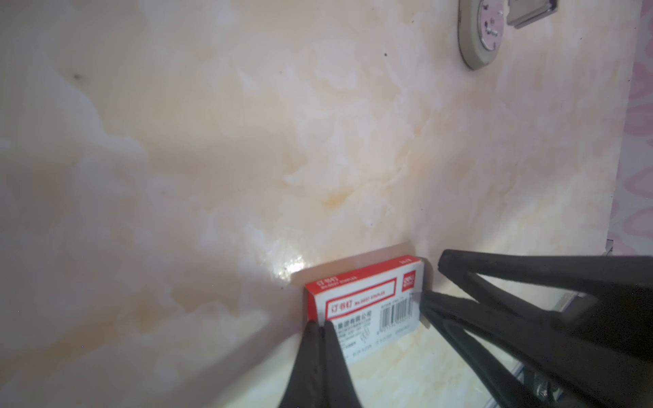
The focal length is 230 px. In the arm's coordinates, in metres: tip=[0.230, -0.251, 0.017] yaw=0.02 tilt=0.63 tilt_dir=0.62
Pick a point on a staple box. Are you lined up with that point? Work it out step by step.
Staple box: at (364, 300)
Going straight down, the gripper lands at: (304, 321)
Error right in the picture ≈ 0.025 m
Error up in the picture ≈ 0.007 m
Picture right, in the arm's axes = (cos(yaw), sin(yaw)) = (cos(0.02), sin(0.02)) = (1.000, 0.020)
Picture up, in the arm's axes = (-sin(yaw), cos(yaw)) = (-0.020, 1.000)
Move = error right * picture right + error up * picture up = 0.025 * (1.000, 0.020) + 0.007 * (-0.020, 1.000) = (0.025, 0.007) m
New position = tip + move = (0.230, -0.251) + (0.025, 0.007) = (0.255, -0.244) m
Length of the move = sqrt(0.025^2 + 0.007^2) = 0.026 m
Lined up (within 0.02 m)? 0.026 >= 0.02, so no
